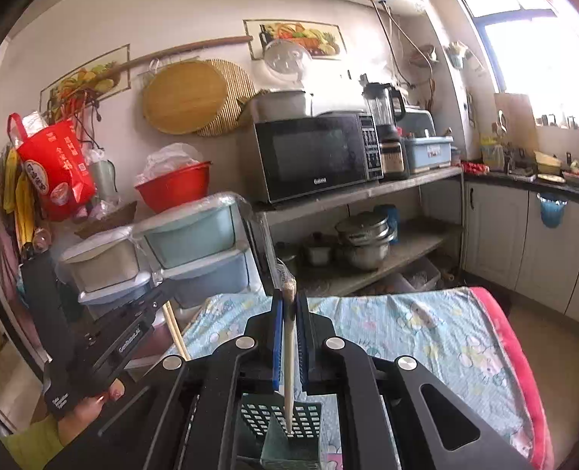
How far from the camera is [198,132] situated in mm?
880

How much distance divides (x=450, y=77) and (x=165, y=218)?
1.813 metres

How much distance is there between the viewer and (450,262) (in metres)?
1.175

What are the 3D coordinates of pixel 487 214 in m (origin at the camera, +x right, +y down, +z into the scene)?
(1.116, -0.125, 0.960)

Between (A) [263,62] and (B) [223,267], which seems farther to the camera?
(A) [263,62]

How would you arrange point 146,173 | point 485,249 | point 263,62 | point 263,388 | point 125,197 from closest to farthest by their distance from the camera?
point 263,388 → point 146,173 → point 125,197 → point 263,62 → point 485,249

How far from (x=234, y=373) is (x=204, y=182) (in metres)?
0.749

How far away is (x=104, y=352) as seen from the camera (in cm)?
10.0

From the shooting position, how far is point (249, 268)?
802 mm

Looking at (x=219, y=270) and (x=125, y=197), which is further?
(x=125, y=197)

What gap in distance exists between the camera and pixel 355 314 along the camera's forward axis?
0.506 m

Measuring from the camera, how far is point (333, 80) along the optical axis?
1.058 m

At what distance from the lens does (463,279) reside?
1131 millimetres

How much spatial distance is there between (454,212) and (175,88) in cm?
162.6

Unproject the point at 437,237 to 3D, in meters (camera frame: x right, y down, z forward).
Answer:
(0.805, 0.009, 1.087)

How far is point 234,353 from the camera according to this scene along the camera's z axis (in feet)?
0.237

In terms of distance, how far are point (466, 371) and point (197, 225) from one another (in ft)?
2.471

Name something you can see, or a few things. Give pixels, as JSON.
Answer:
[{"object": "perforated holder", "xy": [287, 431]}]
